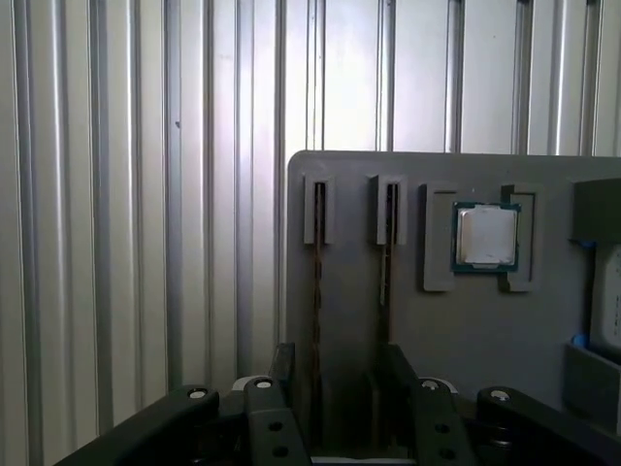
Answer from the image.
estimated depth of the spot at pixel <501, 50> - 215 millimetres
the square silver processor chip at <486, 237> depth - 201 millimetres
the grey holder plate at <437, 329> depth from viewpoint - 216 millimetres
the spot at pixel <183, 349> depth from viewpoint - 218 millimetres
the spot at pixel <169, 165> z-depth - 212 millimetres
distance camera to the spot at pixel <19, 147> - 208 millimetres
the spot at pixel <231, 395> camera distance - 110 millimetres
